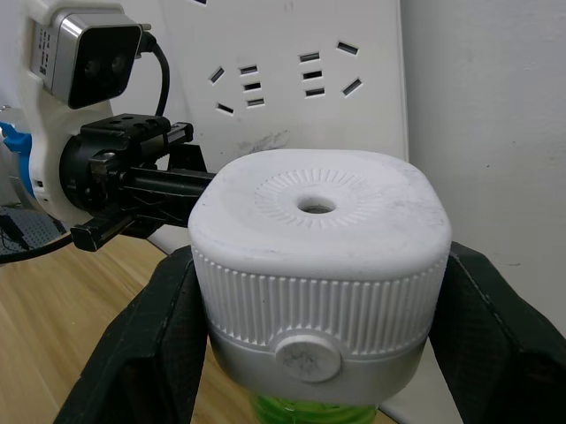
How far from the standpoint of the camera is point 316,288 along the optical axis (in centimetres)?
6.2

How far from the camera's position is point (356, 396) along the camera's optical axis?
0.07 metres

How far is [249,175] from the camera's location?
95mm

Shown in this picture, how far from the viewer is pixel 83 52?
0.455ft

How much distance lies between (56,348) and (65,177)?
0.36 metres

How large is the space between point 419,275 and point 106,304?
0.50 meters

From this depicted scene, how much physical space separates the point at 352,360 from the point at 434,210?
0.119ft

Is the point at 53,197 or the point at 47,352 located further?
the point at 47,352

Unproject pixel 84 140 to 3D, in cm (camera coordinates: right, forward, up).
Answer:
(-9.6, 16.5, 3.6)

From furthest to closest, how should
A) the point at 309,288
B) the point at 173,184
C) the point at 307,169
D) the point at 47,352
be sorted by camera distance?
the point at 47,352, the point at 173,184, the point at 307,169, the point at 309,288

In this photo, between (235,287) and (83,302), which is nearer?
(235,287)

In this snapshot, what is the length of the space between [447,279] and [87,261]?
604mm

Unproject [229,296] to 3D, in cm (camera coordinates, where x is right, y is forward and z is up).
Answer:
(-1.1, 6.8, -1.6)

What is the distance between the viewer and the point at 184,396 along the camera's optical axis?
68 mm

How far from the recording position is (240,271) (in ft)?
0.21

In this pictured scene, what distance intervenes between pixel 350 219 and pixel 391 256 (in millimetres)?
14

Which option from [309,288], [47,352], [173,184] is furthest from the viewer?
[47,352]

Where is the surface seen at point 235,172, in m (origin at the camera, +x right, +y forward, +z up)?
(-0.013, 0.096, 0.012)

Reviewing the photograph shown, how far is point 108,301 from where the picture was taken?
47.7cm

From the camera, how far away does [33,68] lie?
144 mm

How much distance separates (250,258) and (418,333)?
0.04 m

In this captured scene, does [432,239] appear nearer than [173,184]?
Yes

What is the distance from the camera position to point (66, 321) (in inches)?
18.09
